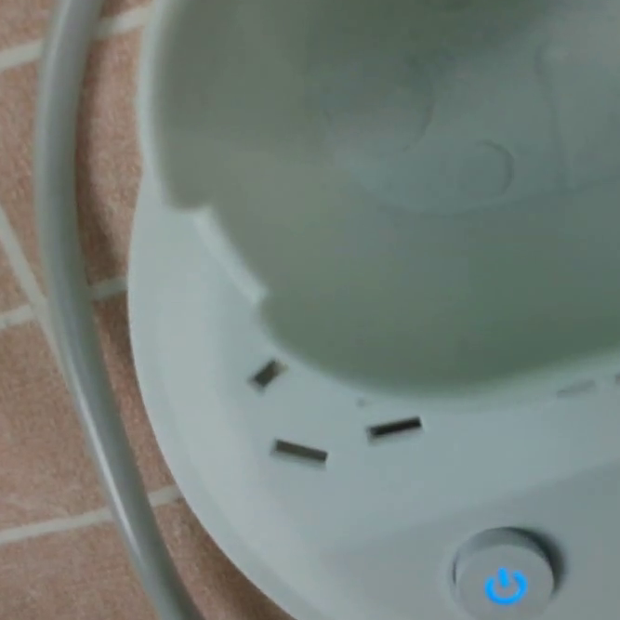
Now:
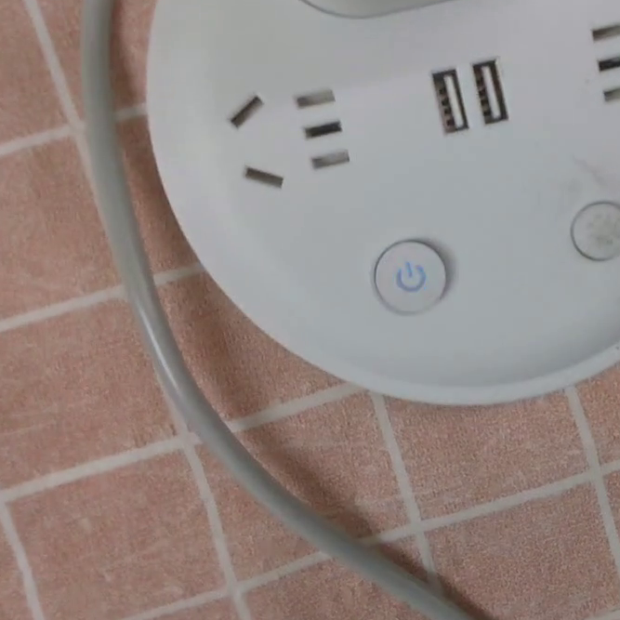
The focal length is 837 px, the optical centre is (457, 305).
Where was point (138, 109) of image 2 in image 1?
[121, 282]
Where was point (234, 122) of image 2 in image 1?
[259, 381]
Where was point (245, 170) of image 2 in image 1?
[275, 445]
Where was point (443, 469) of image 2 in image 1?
out of view
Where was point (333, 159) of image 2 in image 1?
[398, 425]
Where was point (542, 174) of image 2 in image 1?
out of view
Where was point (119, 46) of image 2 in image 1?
[89, 199]
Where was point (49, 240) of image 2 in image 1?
[17, 450]
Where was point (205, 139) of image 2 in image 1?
[216, 405]
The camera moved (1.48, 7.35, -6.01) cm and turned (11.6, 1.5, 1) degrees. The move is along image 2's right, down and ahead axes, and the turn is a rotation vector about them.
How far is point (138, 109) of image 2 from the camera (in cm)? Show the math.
Same point in image 1: (121, 282)
Lens distortion: small
Without the rotation = (121, 282) rotated by (-11.6, -1.5, -1) degrees = (91, 460)
Disparity in y = 460 − 109 = 351 px
Pixels from centre = 460 − 305 = 155 px
Depth = (focal length × move down − pixels from centre × move ahead) ÷ disparity = (837 × 7.35 − 155 × (-6.01)) ÷ 351 = (6151.95 − (-931.55)) ÷ 351 = 7083.5 ÷ 351 = 20.2 cm
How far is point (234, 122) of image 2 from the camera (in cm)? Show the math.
Same point in image 1: (259, 381)
Lens distortion: small
Without the rotation = (259, 381) rotated by (-11.6, -1.5, -1) degrees = (230, 563)
Disparity in y = 563 − 122 = 441 px
Pixels from centre = 563 − 305 = 258 px
Depth = (focal length × move down − pixels from centre × move ahead) ÷ disparity = (837 × 7.35 − 258 × (-6.01)) ÷ 441 = (6151.95 − (-1550.58)) ÷ 441 = 7702.53 ÷ 441 = 17.5 cm
